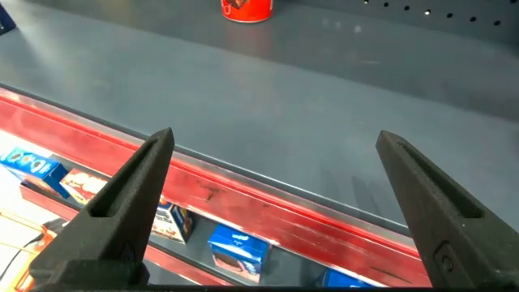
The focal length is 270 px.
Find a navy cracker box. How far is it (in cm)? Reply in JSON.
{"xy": [240, 251], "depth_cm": 40.6}
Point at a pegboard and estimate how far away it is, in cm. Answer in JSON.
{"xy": [483, 19], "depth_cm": 31.8}
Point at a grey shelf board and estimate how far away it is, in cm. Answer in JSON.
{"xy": [278, 92], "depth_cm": 22.8}
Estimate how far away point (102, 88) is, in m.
0.23
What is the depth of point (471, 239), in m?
0.07
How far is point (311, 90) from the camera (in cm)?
23.0
